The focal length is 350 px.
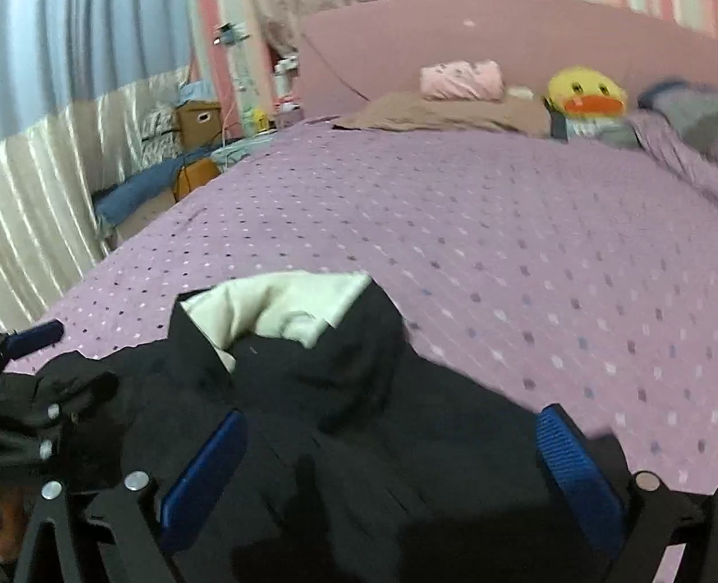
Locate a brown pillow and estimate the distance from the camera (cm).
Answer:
(447, 113), 95.9 cm

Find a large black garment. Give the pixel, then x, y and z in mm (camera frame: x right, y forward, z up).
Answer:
[333, 414], at (-16, 199, -71)

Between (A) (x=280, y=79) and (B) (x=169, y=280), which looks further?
(A) (x=280, y=79)

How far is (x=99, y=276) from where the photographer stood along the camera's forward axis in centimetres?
51.7

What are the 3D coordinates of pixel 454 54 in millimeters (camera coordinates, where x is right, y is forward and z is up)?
(318, 1036, 855)

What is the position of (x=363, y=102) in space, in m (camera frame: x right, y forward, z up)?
(0.003, 1.269, 0.750)

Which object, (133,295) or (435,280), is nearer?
(435,280)

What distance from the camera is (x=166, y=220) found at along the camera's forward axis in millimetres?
671

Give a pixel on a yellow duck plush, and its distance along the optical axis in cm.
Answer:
(584,93), 81.0 cm

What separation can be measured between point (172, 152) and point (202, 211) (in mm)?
1115

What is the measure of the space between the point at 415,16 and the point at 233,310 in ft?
4.289

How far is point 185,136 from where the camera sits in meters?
1.507

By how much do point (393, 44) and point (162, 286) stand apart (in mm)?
1205

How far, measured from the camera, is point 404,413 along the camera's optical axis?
0.673ft

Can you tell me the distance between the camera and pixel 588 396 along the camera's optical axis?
0.205 m

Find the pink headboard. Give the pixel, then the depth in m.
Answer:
(503, 35), 0.933 m

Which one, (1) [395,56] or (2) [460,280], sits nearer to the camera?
(2) [460,280]

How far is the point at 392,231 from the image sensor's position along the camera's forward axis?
44.5 centimetres

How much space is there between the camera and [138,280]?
1.525 feet

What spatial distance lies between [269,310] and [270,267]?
0.121 m

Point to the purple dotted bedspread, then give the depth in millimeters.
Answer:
(503, 248), 376 millimeters

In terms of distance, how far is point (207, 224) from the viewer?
0.593 meters
